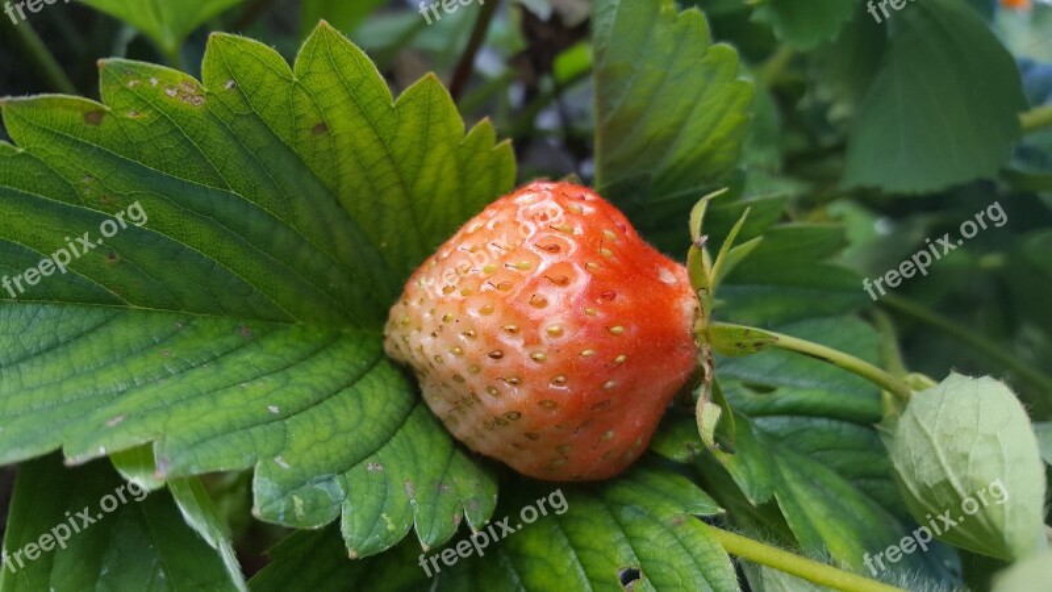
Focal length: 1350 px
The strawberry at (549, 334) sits 6 inches from the camera.
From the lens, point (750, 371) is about 7 inches away.
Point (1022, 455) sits 5 inches from the camera.
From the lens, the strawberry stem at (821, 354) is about 6 inches away.
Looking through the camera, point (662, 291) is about 6 inches away.
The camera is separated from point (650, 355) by 6 inches.
